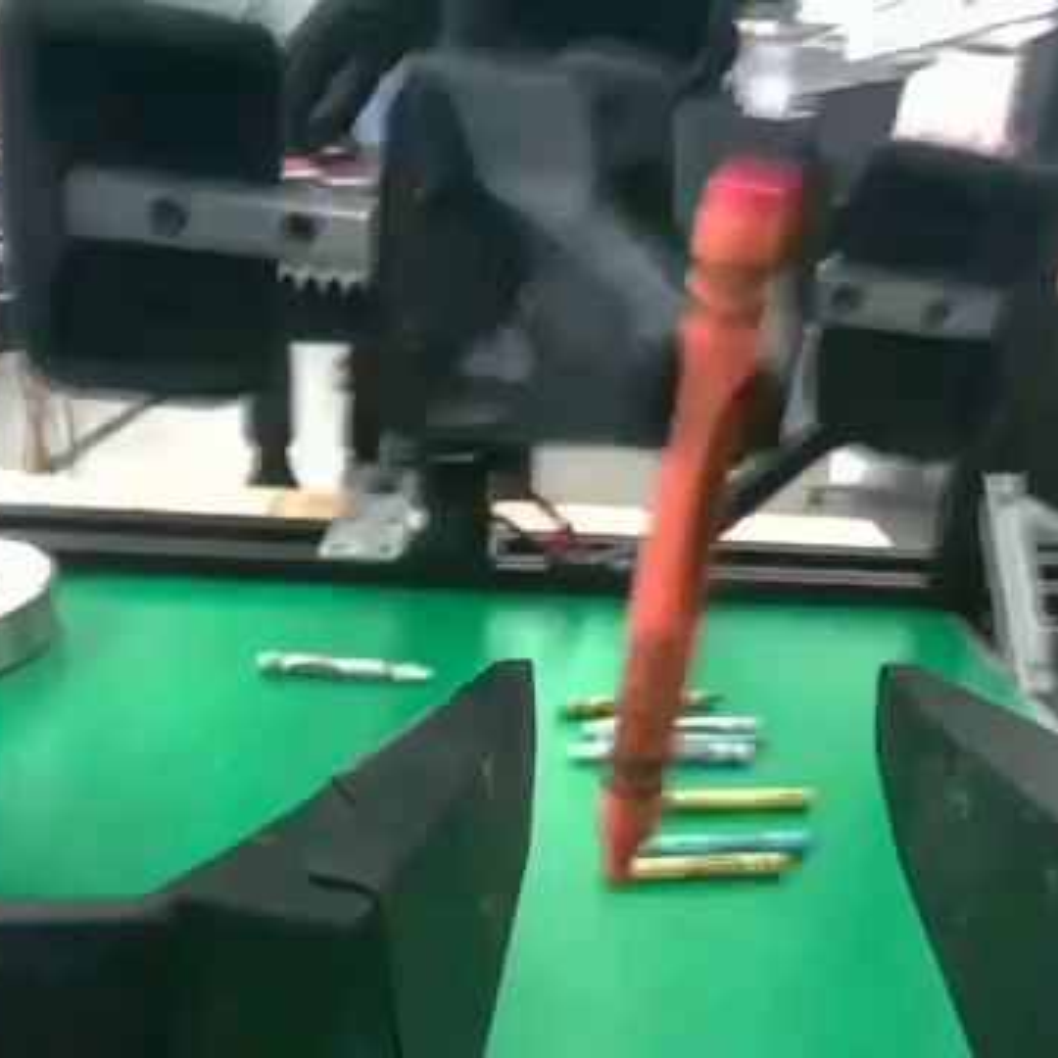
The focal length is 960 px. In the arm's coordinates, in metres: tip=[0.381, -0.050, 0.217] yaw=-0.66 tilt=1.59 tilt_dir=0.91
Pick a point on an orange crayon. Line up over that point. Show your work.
Orange crayon: at (686, 504)
Going straight down, the gripper lands at: (710, 704)
Gap right in the picture ≈ -0.006 m
Gap up in the picture ≈ -0.001 m
Picture right, in the arm's axes = (cos(yaw), sin(yaw)) = (cos(-0.66), sin(-0.66)) = (0.790, -0.613)
Picture up, in the arm's axes = (-sin(yaw), cos(yaw)) = (0.613, 0.790)
Move = gap right × picture right + gap up × picture up = -0.006 × (0.790, -0.613) + (-0.001) × (0.613, 0.790) = (-0.005, 0.003) m
New position = tip + move = (0.381, -0.050) + (-0.005, 0.003) = (0.376, -0.047) m
Distance to move = √((-0.005)² + 0.003²) = 0.006 m
Lined up before moving (within 0.02 m)? 0.006 < 0.02, so yes
